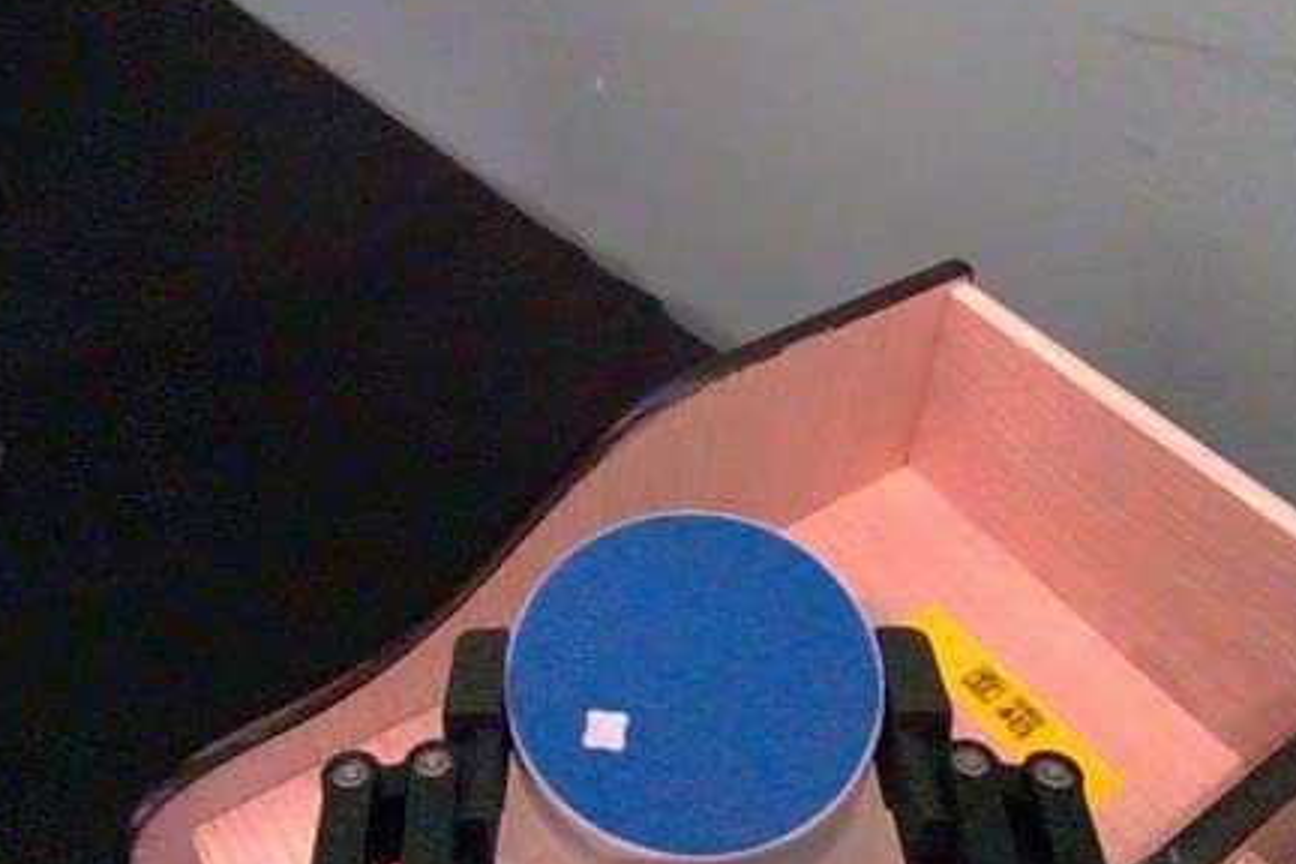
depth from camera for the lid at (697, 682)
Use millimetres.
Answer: 143 millimetres
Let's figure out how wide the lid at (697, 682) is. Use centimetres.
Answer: 4.6 centimetres
